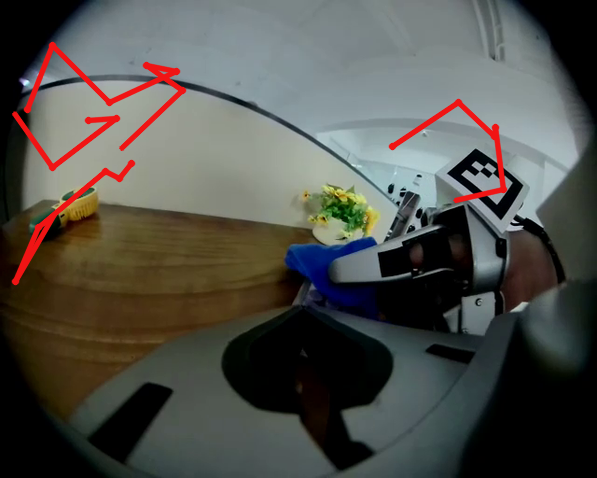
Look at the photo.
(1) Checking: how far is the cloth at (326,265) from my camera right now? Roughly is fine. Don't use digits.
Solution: fifteen centimetres
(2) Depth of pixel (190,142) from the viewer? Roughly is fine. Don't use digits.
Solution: twenty-one centimetres
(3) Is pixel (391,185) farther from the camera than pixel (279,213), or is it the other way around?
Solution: pixel (391,185)
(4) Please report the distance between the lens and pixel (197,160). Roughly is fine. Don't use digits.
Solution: twenty-three centimetres
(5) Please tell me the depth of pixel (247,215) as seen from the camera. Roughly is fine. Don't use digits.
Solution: thirty-five centimetres
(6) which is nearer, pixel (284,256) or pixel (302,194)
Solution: pixel (284,256)
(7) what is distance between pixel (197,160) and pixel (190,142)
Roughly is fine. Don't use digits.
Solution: four centimetres
